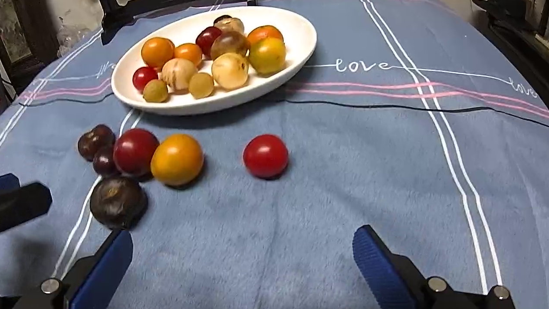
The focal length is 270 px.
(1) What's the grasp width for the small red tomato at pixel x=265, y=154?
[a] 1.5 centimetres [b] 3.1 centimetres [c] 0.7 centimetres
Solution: [b] 3.1 centimetres
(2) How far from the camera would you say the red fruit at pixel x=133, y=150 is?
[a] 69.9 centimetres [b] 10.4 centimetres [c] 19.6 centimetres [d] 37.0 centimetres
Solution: [c] 19.6 centimetres
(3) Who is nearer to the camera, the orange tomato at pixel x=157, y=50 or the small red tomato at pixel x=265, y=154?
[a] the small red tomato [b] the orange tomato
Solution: [a] the small red tomato
